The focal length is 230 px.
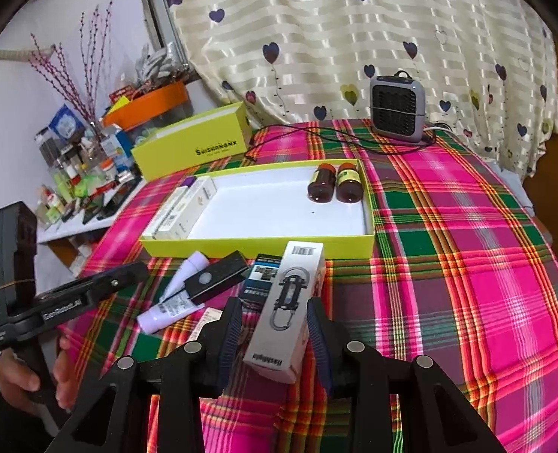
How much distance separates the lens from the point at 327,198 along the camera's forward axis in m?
0.285

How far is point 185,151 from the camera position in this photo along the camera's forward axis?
47.1 centimetres

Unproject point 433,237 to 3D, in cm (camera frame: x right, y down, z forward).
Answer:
(17.2, 0.9, 21.7)

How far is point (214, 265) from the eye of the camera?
0.727ft

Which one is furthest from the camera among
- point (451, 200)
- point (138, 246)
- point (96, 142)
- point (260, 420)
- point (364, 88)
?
point (96, 142)

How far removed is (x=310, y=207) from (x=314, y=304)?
19.5 cm

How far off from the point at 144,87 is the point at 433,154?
0.762 meters

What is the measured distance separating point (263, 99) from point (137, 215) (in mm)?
447

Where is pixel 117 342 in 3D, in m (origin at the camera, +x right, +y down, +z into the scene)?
(-0.187, 0.130, 0.193)

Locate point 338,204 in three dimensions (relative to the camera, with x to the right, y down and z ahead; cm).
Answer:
(7.5, -2.8, 28.3)

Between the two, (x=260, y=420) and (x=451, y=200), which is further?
(x=451, y=200)

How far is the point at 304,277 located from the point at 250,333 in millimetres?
71

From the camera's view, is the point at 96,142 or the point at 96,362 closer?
the point at 96,362

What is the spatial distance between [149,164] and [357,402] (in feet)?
1.919

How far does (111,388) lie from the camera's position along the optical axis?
0.151 feet

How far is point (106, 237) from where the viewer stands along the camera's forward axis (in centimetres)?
36.7

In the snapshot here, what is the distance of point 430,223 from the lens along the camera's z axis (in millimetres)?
231

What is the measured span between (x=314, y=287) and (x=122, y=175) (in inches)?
28.93

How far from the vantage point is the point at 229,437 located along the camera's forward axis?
0.114 meters

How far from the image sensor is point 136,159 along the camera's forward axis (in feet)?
1.544

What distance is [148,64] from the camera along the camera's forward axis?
50.0 cm

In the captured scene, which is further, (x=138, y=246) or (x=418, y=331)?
(x=138, y=246)

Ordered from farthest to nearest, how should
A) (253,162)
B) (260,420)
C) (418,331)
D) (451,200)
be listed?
(253,162) → (451,200) → (418,331) → (260,420)
